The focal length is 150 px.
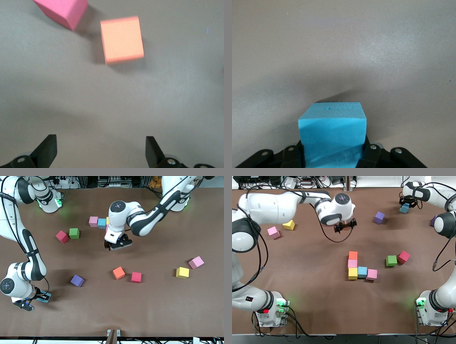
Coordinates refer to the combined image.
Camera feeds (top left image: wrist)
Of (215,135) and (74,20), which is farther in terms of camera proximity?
(215,135)

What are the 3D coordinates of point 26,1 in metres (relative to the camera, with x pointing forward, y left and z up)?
(0.281, 0.160, 0.154)

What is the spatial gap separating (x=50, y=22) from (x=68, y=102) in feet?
0.511

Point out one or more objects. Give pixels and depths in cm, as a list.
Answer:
- loose orange block (121,38): 23.5 cm
- red block (61,7): 22.9 cm

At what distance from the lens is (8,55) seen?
0.280 m

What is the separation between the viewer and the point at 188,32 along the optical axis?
0.997 ft

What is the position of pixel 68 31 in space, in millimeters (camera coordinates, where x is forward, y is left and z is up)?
(288, 82, 100)

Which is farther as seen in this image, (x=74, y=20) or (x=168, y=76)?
(x=168, y=76)

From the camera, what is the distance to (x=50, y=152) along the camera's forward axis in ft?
0.440

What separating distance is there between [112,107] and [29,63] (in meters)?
0.178

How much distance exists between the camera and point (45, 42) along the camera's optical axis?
0.285 metres

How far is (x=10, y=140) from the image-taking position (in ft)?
0.925

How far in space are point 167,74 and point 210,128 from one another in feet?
0.482

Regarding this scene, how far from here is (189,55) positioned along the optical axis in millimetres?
305

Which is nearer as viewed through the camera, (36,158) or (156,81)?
(36,158)

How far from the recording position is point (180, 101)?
0.305m

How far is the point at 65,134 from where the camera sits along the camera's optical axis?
28.9 centimetres

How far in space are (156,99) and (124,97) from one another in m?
0.065
